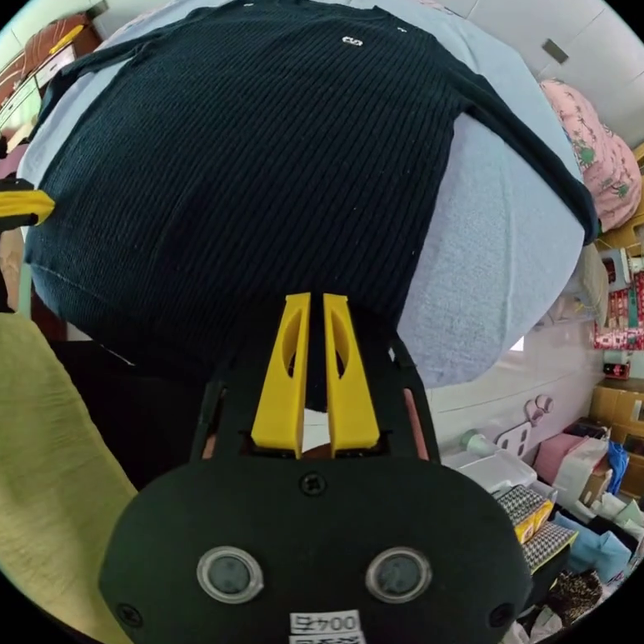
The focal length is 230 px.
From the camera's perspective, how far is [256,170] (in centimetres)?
17.5

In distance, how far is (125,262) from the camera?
0.159 metres

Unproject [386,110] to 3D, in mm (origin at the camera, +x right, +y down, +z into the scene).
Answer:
(75, -239, 190)

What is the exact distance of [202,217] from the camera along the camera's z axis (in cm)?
17.0

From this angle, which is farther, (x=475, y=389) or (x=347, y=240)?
(x=475, y=389)

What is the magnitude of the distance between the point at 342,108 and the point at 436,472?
30.3 cm

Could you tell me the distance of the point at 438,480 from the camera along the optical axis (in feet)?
0.151

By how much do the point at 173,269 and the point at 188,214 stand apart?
50mm

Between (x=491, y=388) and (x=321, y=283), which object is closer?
(x=321, y=283)

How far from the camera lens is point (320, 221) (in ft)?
0.601

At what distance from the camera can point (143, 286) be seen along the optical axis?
0.161 metres

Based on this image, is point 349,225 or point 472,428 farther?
point 472,428

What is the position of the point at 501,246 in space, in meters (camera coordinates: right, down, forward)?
(0.211, -0.086, 0.215)

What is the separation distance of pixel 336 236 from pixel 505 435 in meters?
1.806

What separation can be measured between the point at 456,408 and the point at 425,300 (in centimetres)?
132.6

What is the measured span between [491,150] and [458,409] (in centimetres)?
137.0

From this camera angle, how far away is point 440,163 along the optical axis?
19.5 centimetres

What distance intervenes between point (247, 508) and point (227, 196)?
0.691 feet

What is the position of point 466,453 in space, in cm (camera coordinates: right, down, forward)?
(90.7, 84.1, 116.9)

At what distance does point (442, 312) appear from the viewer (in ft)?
0.673

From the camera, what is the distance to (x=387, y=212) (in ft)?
0.618
